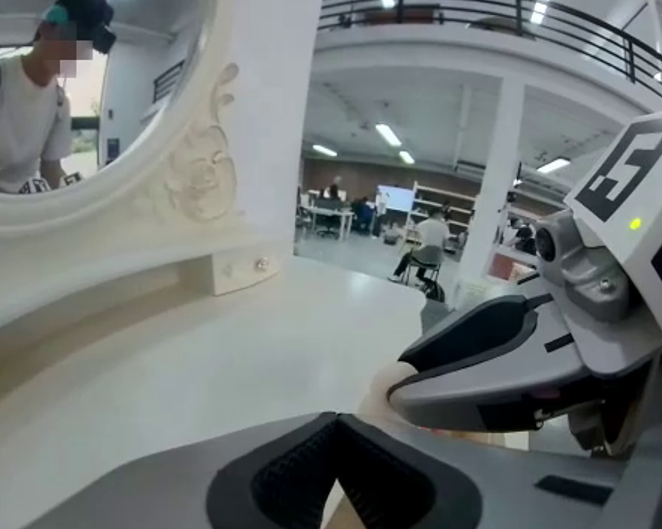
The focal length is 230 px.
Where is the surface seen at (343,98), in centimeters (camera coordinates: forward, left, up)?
(333.7, -19.5, 271.1)

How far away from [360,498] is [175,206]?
0.450 m

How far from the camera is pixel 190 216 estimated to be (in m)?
0.381

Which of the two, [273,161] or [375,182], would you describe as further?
[375,182]

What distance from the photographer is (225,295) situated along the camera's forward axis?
1.153 feet

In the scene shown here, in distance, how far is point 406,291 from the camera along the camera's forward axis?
0.472m

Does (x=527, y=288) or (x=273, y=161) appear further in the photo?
(x=273, y=161)

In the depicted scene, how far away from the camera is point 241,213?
1.603 ft

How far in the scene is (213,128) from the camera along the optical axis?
0.368 metres

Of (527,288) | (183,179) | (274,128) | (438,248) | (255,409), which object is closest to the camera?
(527,288)

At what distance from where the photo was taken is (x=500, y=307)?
0.113 m

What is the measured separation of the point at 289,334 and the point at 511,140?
2.514 meters

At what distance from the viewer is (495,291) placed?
0.417 ft

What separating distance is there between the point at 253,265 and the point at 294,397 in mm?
262

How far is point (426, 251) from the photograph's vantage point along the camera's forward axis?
3163mm

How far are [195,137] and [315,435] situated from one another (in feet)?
1.508

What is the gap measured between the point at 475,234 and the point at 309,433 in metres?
2.484

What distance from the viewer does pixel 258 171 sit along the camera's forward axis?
52.6 cm

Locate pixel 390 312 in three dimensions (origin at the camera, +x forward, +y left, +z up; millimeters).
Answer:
(368, -101, -80)

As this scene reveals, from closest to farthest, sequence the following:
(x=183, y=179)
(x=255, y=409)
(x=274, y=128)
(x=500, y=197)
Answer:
(x=255, y=409) < (x=183, y=179) < (x=274, y=128) < (x=500, y=197)

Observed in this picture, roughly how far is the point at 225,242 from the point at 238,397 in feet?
0.772

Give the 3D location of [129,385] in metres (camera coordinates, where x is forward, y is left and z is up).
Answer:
(0.156, 0.198, -0.110)
